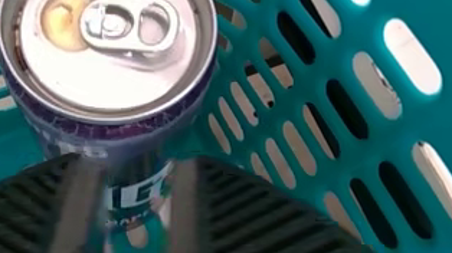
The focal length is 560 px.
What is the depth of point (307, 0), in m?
0.175
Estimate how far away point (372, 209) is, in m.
0.181
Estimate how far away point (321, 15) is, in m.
0.172
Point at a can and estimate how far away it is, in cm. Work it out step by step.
Location: (108, 32)
Edge pixels: (35, 130), (210, 1)
Size in the image = √((210 - 35)² + (130 - 1)²) = 217 px
True size ≈ 5.6 cm
Depth = focal length × true size / size in the image = 560 × 5.6 / 217 = 14.5 cm
